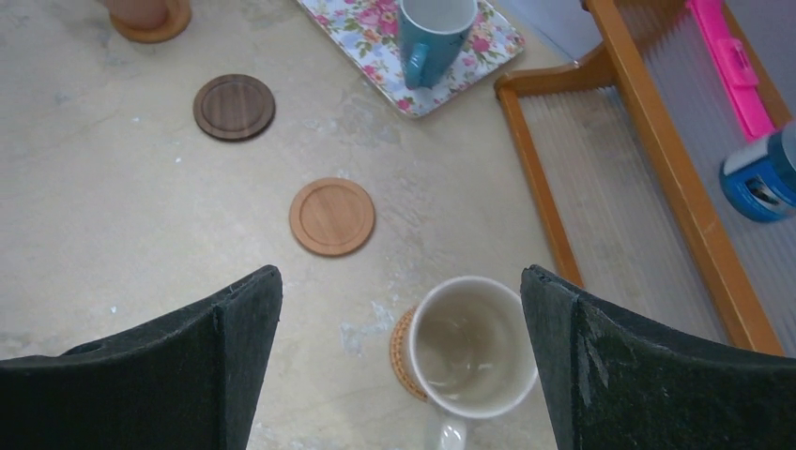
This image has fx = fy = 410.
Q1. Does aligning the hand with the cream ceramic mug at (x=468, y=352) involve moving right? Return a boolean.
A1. True

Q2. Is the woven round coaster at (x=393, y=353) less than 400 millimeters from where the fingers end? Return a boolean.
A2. True

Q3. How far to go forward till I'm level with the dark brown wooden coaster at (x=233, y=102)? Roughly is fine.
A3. In the pointing direction, the distance still to close between the jaws and the dark brown wooden coaster at (x=233, y=102) is 32 centimeters.

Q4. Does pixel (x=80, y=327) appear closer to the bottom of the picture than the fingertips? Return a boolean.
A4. True.

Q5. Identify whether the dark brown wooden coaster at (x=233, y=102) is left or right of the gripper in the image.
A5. From the hand's current position, the dark brown wooden coaster at (x=233, y=102) is to the left.

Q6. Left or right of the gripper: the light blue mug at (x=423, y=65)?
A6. In the photo, the light blue mug at (x=423, y=65) is found to the right of the gripper.

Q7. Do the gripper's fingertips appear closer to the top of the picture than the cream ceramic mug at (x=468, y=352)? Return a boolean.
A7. True.

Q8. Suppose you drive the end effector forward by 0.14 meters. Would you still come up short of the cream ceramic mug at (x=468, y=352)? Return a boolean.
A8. False

